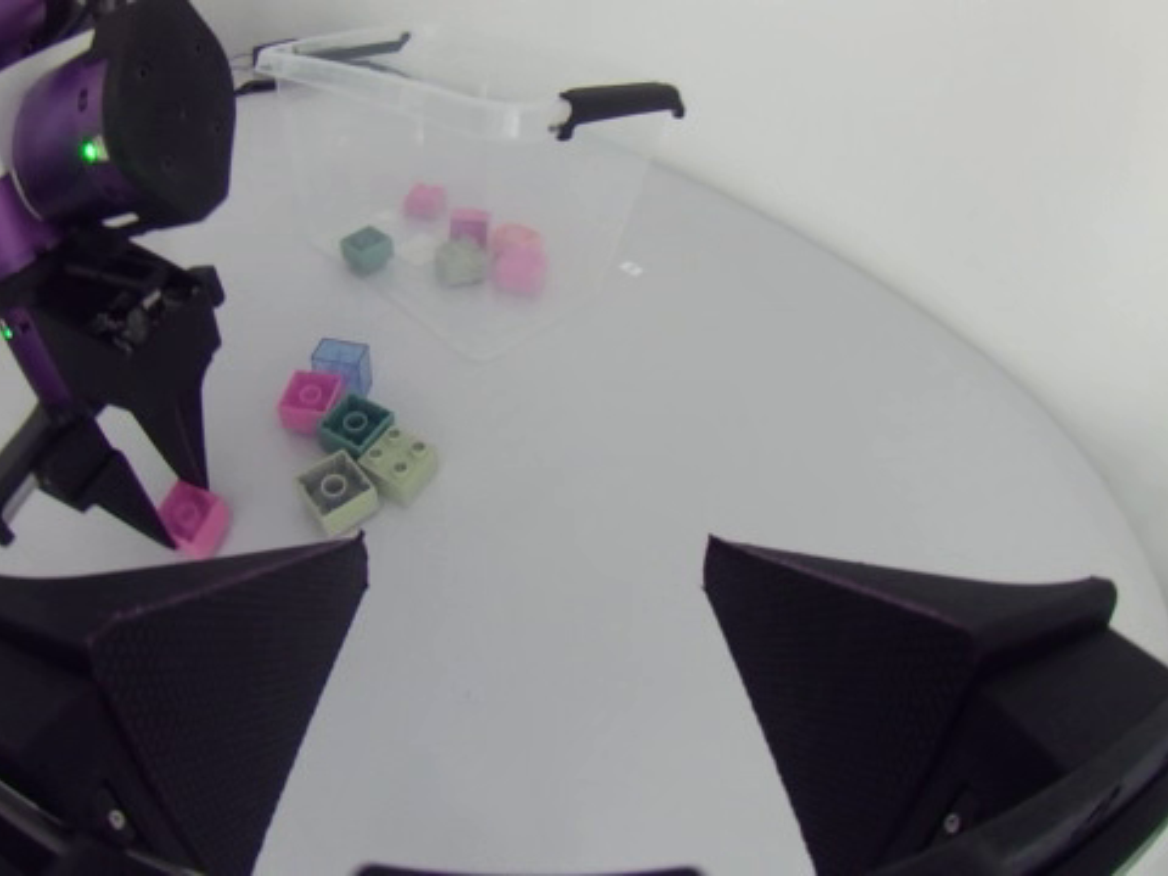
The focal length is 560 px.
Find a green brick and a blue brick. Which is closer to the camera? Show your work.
Green brick: at (400, 461), depth: about 27.4 cm
Blue brick: at (339, 356), depth: about 30.8 cm
Compare the depths: 27.4 < 30.8
Answer: green brick
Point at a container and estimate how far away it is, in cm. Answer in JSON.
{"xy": [470, 137], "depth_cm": 22.5}
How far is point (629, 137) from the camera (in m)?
0.307
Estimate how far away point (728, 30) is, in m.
0.517
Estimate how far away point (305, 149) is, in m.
0.359
